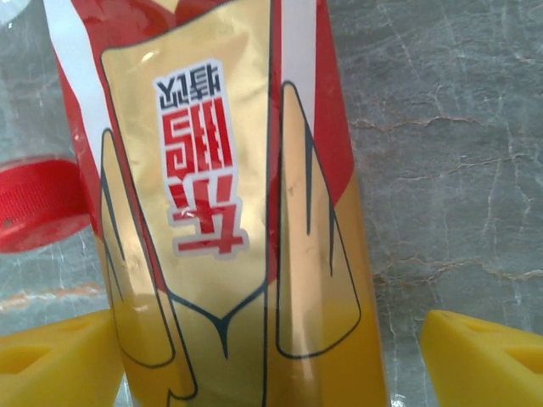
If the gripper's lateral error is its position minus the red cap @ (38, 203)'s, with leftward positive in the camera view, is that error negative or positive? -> negative
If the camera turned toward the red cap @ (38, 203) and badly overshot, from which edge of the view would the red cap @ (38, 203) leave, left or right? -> right
